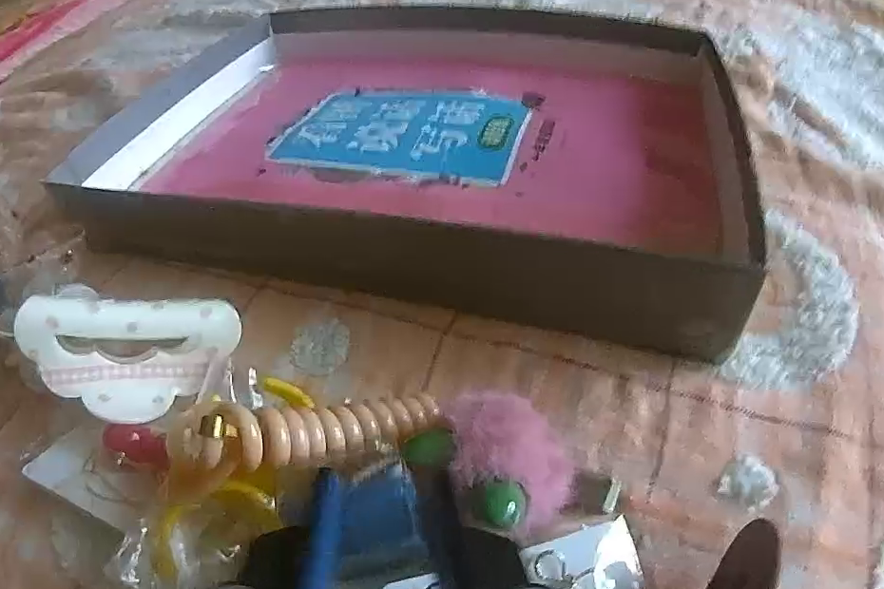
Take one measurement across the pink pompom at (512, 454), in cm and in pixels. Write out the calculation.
Real span ≈ 3.9 cm
Edge pixels: (444, 412), (570, 489)
Apparent span = √((570 − 444)² + (489 − 412)²) = 148 px
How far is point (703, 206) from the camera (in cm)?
21.7
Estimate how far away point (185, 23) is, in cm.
49.9
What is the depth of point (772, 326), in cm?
17.4
